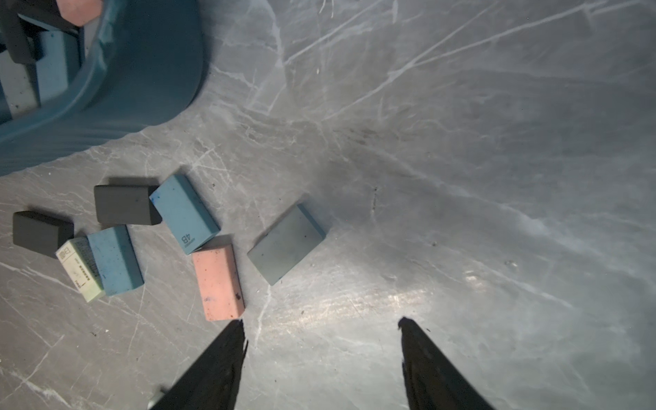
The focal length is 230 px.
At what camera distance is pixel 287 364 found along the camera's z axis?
0.525 ft

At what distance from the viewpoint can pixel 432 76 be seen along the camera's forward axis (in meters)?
0.12

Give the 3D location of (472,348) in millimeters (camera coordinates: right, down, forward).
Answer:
(84, 78, 139)

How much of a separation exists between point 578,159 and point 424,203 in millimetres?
75

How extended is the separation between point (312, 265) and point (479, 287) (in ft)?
0.32

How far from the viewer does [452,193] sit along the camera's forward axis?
13.0 centimetres

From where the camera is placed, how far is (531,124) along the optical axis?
120 mm

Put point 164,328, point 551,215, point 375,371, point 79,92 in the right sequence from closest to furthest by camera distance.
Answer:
point 79,92 < point 551,215 < point 375,371 < point 164,328

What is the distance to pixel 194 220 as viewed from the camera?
0.15 meters

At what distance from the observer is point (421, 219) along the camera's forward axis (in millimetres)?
135

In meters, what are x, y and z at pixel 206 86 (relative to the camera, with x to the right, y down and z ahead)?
(-0.078, -0.071, 0.145)

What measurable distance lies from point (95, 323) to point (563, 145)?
1.092 feet

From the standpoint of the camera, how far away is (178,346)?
17.3 cm

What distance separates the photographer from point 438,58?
0.12m

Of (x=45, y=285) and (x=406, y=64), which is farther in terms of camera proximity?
(x=45, y=285)

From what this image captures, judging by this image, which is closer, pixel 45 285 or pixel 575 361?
pixel 575 361

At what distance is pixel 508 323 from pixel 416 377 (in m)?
0.09

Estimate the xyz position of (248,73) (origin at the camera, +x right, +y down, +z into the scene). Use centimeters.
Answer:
(-4.9, -7.5, 14.0)

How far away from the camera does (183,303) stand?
0.17 metres

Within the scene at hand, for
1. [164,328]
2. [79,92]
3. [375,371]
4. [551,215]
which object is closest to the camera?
[79,92]

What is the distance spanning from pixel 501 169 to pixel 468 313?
7.7cm

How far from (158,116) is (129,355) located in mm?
176

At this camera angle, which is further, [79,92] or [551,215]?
[551,215]
